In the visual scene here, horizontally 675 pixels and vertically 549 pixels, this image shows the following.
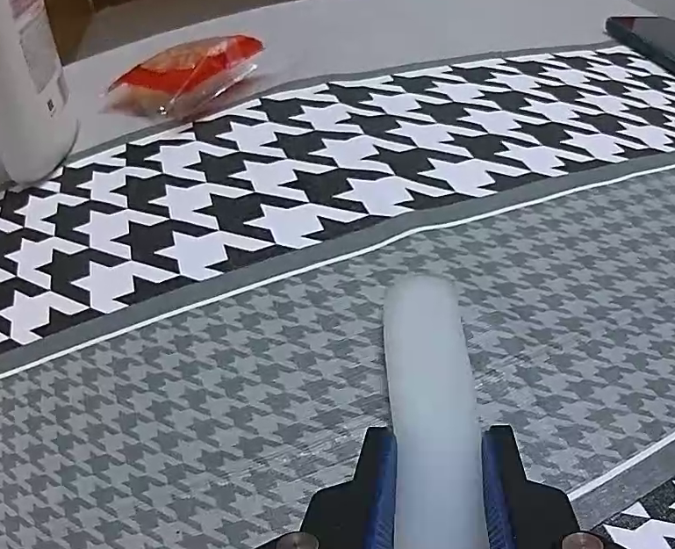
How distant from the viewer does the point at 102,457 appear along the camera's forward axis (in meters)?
0.14

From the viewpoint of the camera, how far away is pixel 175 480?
0.13 m

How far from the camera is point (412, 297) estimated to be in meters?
0.16

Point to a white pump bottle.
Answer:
(2, 35)

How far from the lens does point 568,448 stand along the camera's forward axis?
0.13m

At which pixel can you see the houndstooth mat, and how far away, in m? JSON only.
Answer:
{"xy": [170, 395], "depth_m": 0.153}

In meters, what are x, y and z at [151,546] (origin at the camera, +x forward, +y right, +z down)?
(0.121, -0.051, 0.068)

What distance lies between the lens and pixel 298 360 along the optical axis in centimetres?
15.8

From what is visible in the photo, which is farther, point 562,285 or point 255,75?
point 255,75

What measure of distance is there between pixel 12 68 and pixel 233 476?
0.21 metres

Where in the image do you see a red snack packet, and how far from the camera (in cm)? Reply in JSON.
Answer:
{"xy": [187, 74], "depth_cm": 25.7}

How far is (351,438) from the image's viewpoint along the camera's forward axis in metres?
0.14

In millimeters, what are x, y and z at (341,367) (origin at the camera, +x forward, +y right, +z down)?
(155, 1, 27)

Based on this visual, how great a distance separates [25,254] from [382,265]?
15.5cm

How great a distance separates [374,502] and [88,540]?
0.09 metres

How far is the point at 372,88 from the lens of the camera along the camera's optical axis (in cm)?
27.2

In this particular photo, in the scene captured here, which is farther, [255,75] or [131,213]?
[255,75]

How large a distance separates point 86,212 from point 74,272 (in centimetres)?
3.8

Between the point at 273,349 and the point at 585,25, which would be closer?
the point at 273,349

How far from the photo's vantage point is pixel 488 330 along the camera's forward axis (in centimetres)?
15.8

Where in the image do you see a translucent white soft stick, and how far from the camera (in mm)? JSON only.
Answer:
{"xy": [434, 438], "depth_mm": 125}
